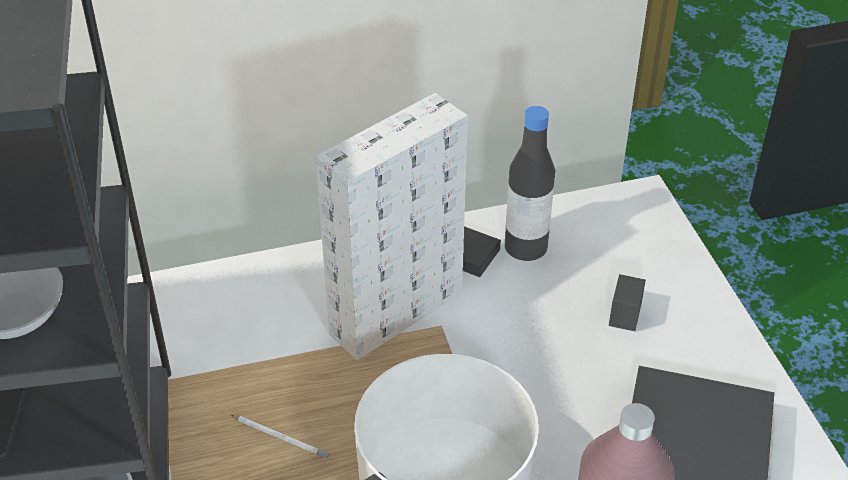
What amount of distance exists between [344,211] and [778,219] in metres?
1.690

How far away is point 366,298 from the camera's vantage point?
1.500m

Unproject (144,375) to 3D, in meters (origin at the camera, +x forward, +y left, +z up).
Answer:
(1.327, 0.299, -0.145)

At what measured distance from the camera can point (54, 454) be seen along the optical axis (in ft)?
4.108

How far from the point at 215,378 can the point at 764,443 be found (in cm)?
66.2

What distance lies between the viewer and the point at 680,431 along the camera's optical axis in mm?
1431

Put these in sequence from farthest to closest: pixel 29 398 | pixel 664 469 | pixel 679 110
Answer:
pixel 679 110 → pixel 29 398 → pixel 664 469

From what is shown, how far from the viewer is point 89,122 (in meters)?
1.164

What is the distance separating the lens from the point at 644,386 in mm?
1479

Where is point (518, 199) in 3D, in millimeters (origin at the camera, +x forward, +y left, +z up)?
(1620, -124, 53)

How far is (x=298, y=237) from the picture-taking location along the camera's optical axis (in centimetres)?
189.4

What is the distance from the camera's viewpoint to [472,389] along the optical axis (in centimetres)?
144.6

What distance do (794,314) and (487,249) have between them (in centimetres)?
117.4

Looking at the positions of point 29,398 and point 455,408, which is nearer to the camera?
point 29,398

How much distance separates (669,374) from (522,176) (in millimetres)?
314

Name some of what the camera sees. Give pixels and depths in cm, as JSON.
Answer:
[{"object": "block", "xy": [627, 302], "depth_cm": 156.8}, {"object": "pencil", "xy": [282, 436], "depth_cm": 146.6}]

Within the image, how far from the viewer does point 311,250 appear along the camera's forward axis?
170.4 cm

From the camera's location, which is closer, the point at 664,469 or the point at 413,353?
the point at 664,469
